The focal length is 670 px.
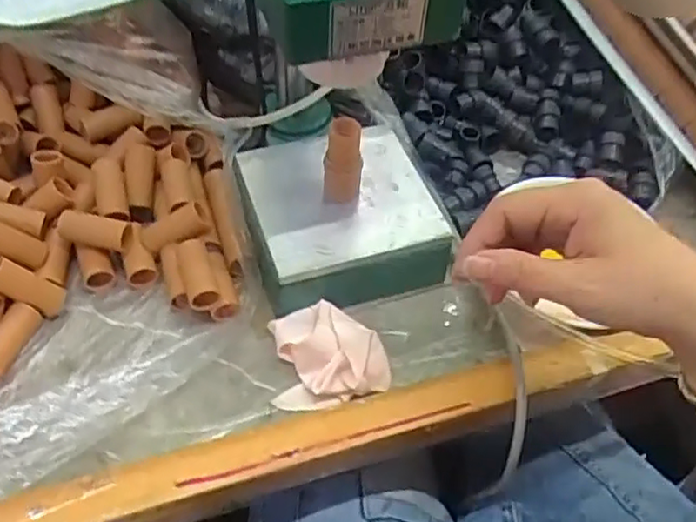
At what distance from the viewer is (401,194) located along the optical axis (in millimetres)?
469

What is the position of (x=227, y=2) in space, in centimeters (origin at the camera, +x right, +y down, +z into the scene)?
(-9.8, -21.0, 54.4)

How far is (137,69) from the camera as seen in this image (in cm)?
50.7

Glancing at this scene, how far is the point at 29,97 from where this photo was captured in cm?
53.8

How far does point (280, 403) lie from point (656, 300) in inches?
8.86

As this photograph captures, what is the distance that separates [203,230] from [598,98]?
348 mm

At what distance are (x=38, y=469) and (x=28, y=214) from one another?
0.177m

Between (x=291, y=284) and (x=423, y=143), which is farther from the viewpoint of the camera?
(x=423, y=143)

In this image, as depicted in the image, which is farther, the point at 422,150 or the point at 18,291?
the point at 422,150

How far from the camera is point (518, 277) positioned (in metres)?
0.326

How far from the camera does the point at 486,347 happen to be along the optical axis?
17.74 inches

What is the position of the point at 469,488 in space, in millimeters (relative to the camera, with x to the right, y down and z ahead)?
(111, 208, 613)

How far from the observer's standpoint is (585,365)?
1.392 feet

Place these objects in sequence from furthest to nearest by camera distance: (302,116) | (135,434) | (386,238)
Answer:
(302,116) → (386,238) → (135,434)

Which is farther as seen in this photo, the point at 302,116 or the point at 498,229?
the point at 302,116

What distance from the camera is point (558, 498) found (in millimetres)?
487

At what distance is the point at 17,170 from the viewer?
499mm

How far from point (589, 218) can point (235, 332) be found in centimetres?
24.2

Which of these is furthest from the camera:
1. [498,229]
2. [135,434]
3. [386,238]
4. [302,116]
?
[302,116]

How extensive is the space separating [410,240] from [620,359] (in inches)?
6.04

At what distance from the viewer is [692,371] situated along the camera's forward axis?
32.6cm

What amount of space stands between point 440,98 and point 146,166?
0.246m

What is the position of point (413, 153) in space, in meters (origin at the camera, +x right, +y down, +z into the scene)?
(0.050, -0.082, 0.510)
